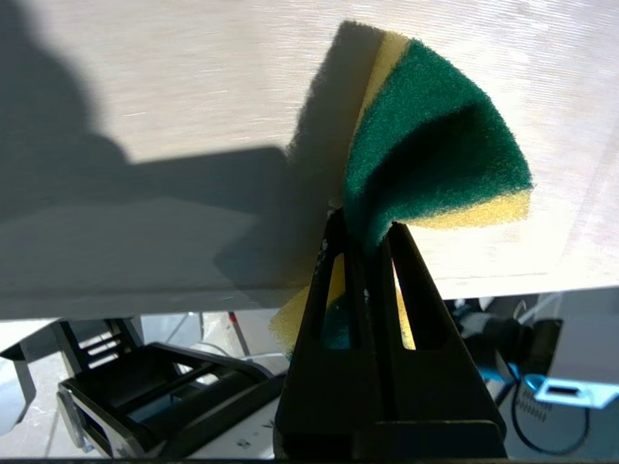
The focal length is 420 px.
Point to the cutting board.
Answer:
(171, 96)

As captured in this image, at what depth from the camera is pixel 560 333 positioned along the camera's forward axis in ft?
1.526

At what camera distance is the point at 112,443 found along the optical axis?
480 mm

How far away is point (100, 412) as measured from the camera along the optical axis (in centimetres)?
51.2

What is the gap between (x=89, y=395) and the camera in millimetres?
577

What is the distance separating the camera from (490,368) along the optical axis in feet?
1.621
